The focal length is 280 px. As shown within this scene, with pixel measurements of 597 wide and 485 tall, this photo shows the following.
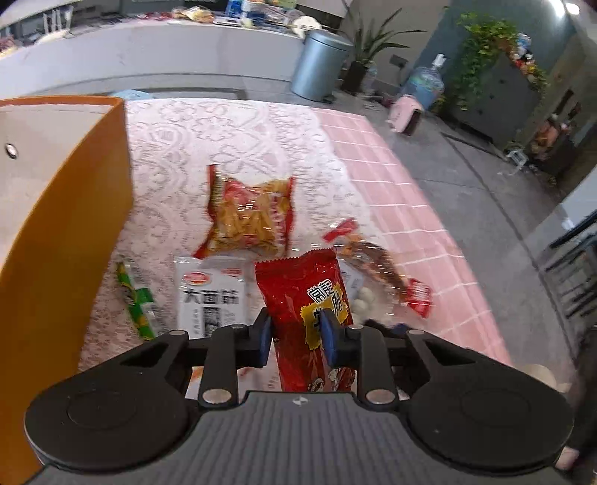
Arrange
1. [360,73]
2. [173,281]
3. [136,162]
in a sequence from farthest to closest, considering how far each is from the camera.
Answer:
1. [360,73]
2. [136,162]
3. [173,281]

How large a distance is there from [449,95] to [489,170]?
2.621 feet

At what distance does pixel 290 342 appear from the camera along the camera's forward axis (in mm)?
128

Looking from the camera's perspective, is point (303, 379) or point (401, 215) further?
point (401, 215)

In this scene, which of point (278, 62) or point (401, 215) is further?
point (278, 62)

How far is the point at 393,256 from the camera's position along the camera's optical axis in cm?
32.2

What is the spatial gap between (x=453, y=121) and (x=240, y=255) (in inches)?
106.94

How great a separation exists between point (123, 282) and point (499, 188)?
247.8 centimetres

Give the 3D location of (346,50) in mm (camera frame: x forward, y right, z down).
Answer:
(1203, 254, -1075)

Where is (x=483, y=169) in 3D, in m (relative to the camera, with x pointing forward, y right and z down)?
(1.875, 1.514, -0.664)

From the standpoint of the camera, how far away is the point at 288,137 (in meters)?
0.39

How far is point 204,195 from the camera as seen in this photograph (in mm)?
282

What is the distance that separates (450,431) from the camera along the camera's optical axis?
0.04m

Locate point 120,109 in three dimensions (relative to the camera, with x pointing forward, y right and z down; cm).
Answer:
(15.7, -13.3, -10.5)

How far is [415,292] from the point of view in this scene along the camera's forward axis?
275mm

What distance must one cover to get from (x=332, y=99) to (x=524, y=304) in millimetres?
1586

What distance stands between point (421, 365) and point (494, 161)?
3045 millimetres

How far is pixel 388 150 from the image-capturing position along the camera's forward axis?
0.48 metres

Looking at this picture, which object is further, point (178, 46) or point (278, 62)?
point (278, 62)

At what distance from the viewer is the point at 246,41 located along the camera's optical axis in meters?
1.19

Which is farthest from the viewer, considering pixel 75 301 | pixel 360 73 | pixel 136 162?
pixel 360 73

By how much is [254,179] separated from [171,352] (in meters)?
0.27

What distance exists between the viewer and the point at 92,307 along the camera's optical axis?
178 mm
